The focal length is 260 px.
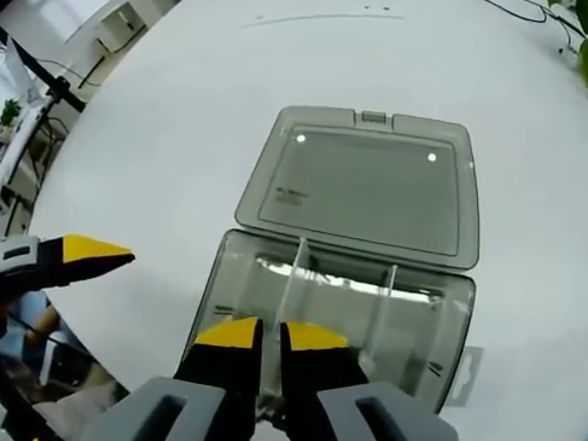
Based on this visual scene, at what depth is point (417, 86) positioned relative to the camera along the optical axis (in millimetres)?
222

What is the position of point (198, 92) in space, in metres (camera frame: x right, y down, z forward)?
(-0.131, -0.179, 0.308)

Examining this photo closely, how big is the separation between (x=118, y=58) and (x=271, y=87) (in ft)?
13.947

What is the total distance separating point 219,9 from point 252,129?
48.1cm

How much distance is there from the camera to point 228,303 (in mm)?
177

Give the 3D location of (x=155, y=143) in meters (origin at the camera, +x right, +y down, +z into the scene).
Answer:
(-0.184, -0.102, 0.293)

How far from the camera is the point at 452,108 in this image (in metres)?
0.203

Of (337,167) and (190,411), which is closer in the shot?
(190,411)

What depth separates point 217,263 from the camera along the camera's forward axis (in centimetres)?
15.8

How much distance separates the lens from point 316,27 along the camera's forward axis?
304 mm

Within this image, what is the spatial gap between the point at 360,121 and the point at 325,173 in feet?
0.181

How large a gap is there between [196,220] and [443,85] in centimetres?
29.6

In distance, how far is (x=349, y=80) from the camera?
0.806 ft

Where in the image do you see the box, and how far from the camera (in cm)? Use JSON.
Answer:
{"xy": [226, 260], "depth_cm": 16.3}

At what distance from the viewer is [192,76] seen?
13.09 inches

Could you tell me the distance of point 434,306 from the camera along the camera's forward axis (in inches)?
6.02

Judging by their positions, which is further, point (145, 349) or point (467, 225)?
point (145, 349)

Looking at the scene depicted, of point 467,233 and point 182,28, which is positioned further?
point 182,28
